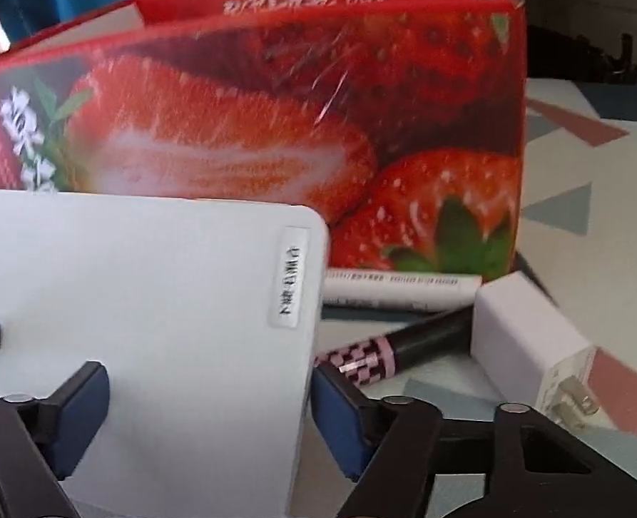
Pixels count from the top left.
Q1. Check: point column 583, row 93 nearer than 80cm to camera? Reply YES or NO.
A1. YES

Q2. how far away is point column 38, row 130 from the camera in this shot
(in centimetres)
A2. I'd estimate 24.8cm.

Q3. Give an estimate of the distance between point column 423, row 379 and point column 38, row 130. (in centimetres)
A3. Somewhere around 22.6cm.

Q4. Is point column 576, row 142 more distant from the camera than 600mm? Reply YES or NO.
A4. NO

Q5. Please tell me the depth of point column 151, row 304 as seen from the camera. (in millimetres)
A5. Its depth is about 144mm.

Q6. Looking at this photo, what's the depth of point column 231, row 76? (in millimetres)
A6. Around 206mm.

